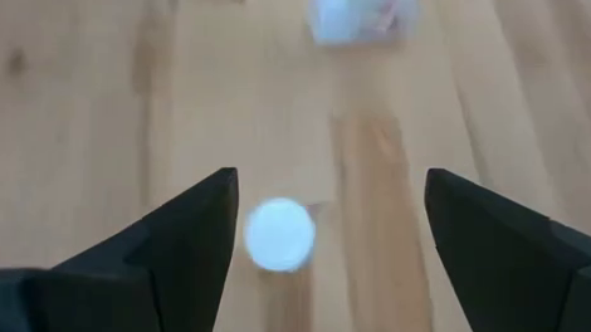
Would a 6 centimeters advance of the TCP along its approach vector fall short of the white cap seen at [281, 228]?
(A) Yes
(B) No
(B)

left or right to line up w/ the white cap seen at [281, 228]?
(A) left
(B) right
(A)

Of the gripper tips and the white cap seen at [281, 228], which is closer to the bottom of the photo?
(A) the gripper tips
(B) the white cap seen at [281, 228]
(B)

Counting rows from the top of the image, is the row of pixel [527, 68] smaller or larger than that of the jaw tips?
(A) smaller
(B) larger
(A)

